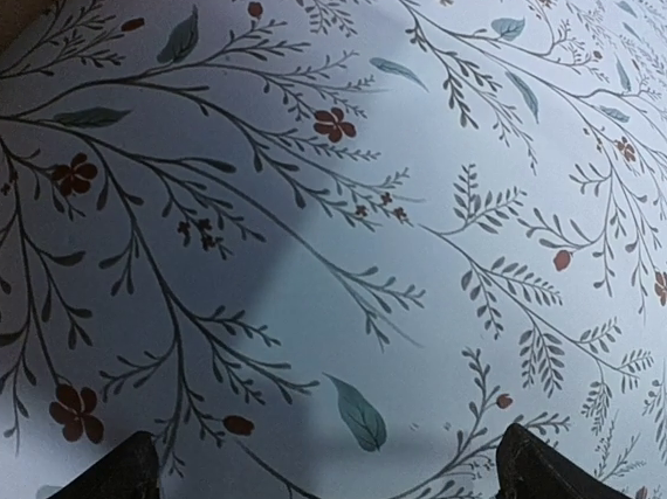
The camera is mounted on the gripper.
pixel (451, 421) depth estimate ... 11.5 cm
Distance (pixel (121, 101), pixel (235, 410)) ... 10.7 cm
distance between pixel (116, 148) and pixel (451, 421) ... 13.8 cm
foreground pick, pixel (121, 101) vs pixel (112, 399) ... pixel (112, 399)
